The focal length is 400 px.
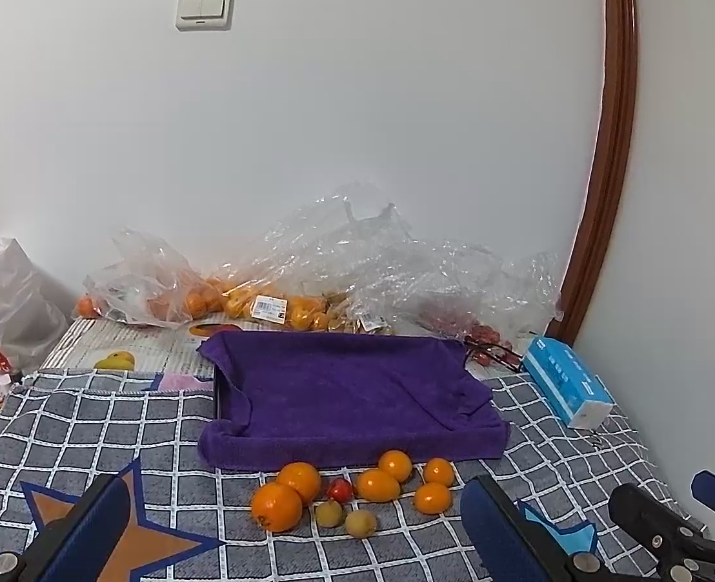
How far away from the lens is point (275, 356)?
515mm

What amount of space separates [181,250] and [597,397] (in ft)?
2.316

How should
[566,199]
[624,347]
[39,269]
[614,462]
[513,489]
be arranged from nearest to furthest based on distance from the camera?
[513,489], [614,462], [39,269], [624,347], [566,199]

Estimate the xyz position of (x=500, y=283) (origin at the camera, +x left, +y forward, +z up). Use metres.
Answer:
(-0.279, 0.742, 0.022)

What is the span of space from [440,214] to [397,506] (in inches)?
20.56

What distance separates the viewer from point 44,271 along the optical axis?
580 mm

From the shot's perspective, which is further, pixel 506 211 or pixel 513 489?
pixel 506 211

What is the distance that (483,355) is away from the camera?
0.632 meters

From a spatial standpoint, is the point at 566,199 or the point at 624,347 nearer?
the point at 624,347

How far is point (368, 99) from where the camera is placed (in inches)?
23.96

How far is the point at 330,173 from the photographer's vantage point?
2.117ft

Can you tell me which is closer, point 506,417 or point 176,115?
point 506,417

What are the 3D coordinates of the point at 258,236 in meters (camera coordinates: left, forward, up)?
(0.160, 0.637, 0.093)

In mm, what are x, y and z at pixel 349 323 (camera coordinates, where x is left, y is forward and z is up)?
(12, 612, -50)

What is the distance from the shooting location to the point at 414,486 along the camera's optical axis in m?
0.364

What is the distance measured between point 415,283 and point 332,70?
0.371m

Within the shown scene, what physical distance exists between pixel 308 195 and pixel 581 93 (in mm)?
618

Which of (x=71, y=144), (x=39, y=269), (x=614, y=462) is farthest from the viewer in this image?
(x=39, y=269)

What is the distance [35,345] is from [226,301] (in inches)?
14.02

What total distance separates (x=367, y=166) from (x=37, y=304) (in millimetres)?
606

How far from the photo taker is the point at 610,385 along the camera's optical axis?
691mm

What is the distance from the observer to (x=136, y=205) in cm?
58.9

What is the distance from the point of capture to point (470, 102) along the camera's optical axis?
0.641 m
